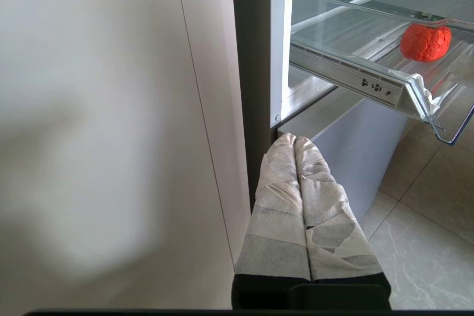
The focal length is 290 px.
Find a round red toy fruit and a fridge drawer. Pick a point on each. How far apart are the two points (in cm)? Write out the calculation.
Round red toy fruit: at (425, 41), depth ~ 45.1 cm
Fridge drawer: at (347, 33), depth ~ 55.2 cm
Difference in the image plane ~ 11.1 cm
Depth difference = 55.2 - 45.1 = 10.1 cm
Total distance = sqrt(difference in the image plane**2 + depth difference**2) = sqrt(11.1**2 + 10.1**2) = 15.0 cm
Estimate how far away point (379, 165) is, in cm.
92.7
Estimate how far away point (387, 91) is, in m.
0.360
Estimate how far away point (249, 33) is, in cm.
34.8
